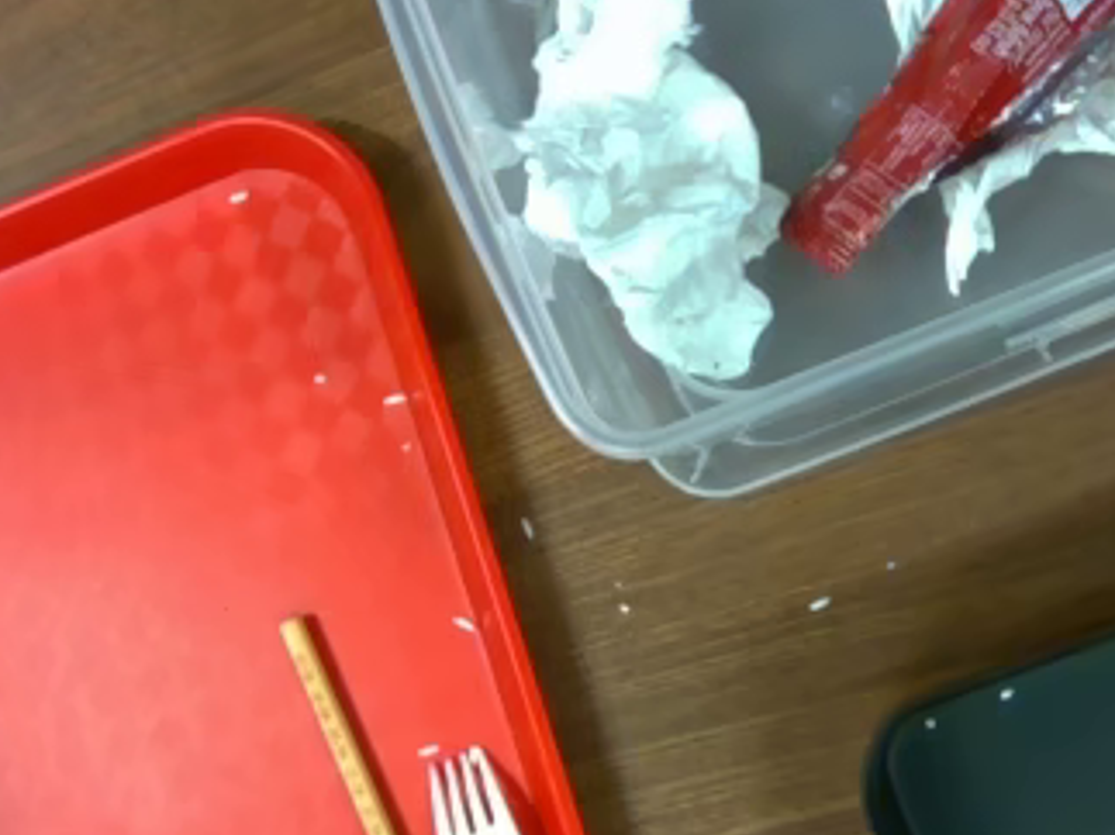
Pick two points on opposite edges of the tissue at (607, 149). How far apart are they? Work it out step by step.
Real size ≈ 6.4 cm
Opposite edges: (519, 151), (757, 147)
Size in pixels = √((757 − 519)² + (151 − 147)²) = 238 px
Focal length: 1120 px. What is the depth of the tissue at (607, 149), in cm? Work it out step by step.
Distance = focal length × real size ÷ size in pixels = 1120 × 6.4 ÷ 238 = 30.1 cm
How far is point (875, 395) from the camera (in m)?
0.32
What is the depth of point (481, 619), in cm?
33.9
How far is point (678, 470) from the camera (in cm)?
33.2
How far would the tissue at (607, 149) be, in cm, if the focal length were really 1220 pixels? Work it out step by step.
Distance = focal length × real size ÷ size in pixels = 1220 × 6.4 ÷ 238 = 32.8 cm
